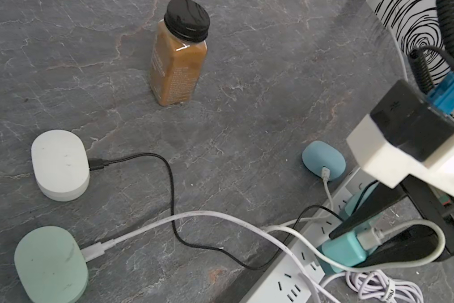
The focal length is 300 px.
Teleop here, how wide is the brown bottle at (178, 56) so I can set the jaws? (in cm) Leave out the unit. 5.3
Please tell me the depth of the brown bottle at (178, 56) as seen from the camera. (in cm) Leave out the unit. 29.9
